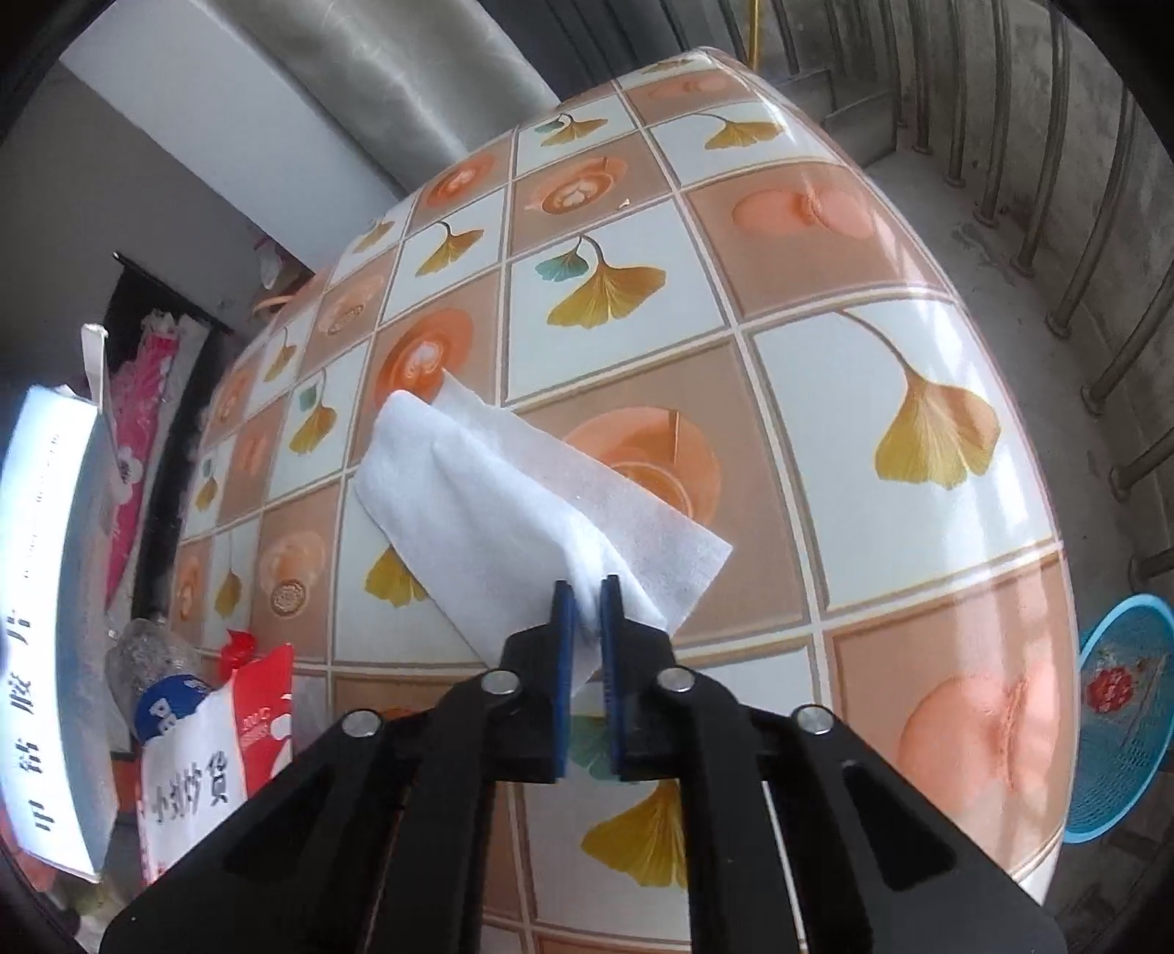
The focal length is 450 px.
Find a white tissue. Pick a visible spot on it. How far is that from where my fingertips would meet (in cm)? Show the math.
Where the fingertips would meet: pixel (586, 608), depth ≈ 12.9 cm
White tissue: pixel (491, 511), depth ≈ 14.8 cm
Ahead = object depth - fingertip depth = 14.8 - 12.9 = 1.9 cm
Right of the fingertips ≈ -3.1 cm
Down from the fingertips ≈ -2.7 cm
Straight-line distance = √(ahead² + right² + down²) = √(1.9² + (-3.1)² + (-2.7)²) = 4.5 cm
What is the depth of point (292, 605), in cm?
19.3
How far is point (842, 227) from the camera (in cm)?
13.5
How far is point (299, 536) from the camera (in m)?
0.21
